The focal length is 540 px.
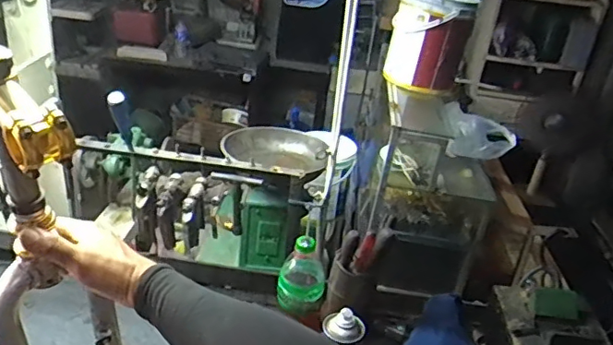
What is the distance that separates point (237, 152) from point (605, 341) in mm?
838

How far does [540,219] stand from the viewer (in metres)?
2.651

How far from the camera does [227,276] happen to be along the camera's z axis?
115.6cm

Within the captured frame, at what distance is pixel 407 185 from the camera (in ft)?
3.558

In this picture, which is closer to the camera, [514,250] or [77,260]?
[77,260]

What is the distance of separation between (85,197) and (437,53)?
96.5 cm

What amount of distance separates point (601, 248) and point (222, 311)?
6.754 feet

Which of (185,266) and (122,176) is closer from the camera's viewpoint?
(185,266)

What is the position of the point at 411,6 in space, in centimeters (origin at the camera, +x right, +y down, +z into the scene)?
(22.4, -35.5, 116.1)

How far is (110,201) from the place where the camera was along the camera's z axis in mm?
1493

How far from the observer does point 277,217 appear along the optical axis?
121.8 cm

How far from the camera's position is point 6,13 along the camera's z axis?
1374 millimetres

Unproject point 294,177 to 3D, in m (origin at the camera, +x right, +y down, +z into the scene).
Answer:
(-0.022, 0.009, 0.978)

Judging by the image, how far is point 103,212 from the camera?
1.489 metres

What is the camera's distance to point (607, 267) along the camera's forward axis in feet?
6.671

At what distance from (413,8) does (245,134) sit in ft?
1.564

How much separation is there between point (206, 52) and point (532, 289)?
2248mm

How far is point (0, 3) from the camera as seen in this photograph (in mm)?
1370

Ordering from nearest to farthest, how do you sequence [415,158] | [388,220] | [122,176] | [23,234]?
[23,234] < [388,220] < [415,158] < [122,176]

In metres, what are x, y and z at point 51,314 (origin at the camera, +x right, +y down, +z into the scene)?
(-0.491, 0.273, 1.044)

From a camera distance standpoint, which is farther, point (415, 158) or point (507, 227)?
point (507, 227)

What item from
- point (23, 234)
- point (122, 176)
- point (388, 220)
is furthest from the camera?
point (122, 176)

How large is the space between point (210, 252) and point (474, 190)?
2.092 feet
